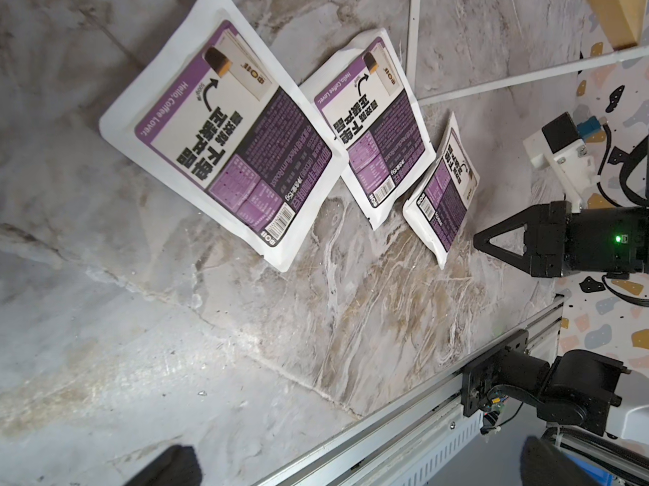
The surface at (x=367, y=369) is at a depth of 31 centimeters.
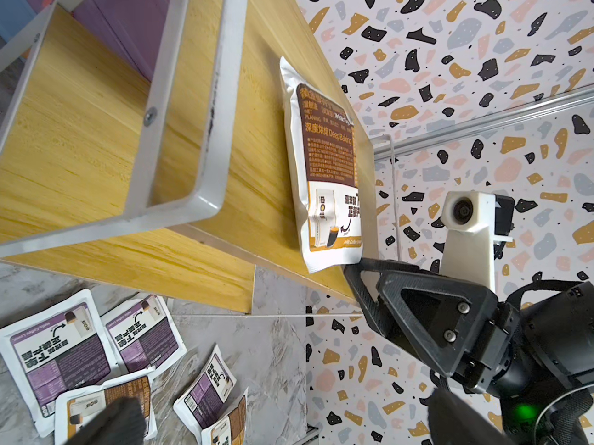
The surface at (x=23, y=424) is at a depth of 31 centimeters.
